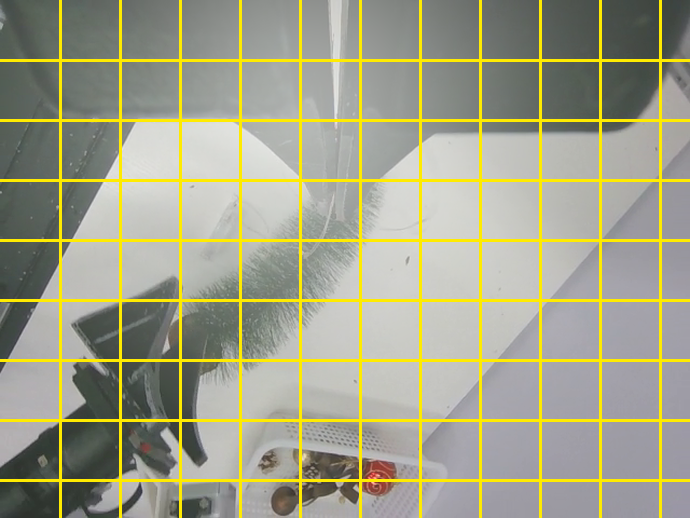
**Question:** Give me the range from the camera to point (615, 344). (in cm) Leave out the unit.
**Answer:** 63.0

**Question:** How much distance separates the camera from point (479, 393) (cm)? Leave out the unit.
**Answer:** 78.8

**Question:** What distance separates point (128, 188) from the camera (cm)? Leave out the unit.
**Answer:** 51.9

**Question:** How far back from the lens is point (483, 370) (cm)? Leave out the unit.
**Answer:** 78.6

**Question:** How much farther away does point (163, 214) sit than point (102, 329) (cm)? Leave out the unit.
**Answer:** 22.7

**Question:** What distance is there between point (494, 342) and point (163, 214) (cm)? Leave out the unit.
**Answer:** 59.2

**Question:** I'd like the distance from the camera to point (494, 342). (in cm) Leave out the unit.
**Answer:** 76.2

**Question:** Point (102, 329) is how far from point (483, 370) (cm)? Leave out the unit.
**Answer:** 66.9

